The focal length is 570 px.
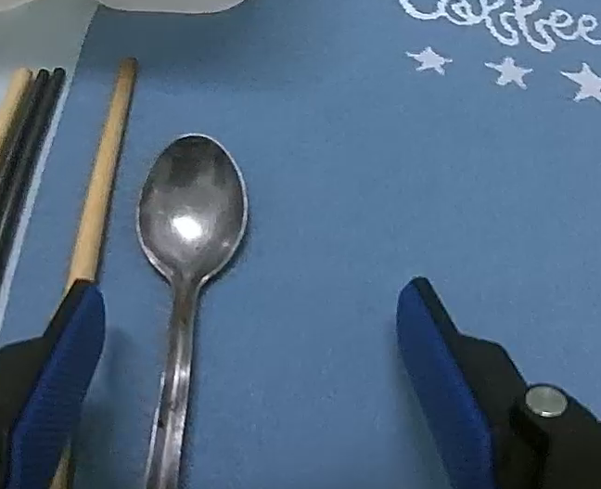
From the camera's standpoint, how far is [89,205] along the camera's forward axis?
0.466 ft

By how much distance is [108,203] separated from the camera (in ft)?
0.485

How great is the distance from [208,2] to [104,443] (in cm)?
13.5

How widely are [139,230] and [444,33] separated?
0.371ft

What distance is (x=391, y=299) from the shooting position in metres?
0.140

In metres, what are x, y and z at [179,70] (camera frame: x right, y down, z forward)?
(-0.037, -0.053, 0.165)

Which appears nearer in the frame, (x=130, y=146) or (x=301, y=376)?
(x=301, y=376)

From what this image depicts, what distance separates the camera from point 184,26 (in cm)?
17.1

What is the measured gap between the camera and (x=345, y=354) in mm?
134

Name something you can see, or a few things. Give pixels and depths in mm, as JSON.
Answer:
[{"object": "metal spoon", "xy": [190, 212], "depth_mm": 136}, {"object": "darker blue mat", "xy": [529, 212], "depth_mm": 148}]

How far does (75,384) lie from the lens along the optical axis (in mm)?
99

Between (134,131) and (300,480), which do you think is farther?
(134,131)

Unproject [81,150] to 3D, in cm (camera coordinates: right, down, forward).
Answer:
(-6.3, -2.6, 15.4)

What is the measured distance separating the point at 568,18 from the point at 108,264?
17.2cm

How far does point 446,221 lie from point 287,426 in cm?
6.6

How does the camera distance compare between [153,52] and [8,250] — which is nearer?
[8,250]

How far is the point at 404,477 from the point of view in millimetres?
124

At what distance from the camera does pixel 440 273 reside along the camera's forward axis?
0.142 metres
